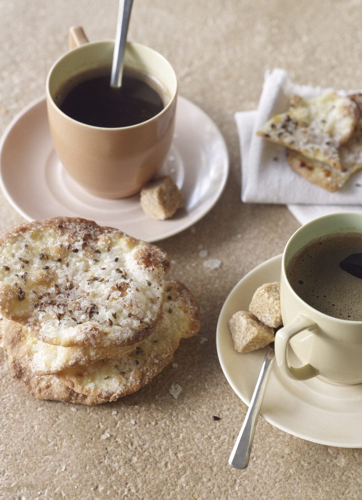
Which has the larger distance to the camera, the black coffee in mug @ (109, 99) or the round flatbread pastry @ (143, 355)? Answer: the black coffee in mug
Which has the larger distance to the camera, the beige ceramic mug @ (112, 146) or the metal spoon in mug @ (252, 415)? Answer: the beige ceramic mug
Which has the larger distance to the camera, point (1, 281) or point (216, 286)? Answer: point (216, 286)
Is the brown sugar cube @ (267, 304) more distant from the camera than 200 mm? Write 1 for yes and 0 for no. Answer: 1
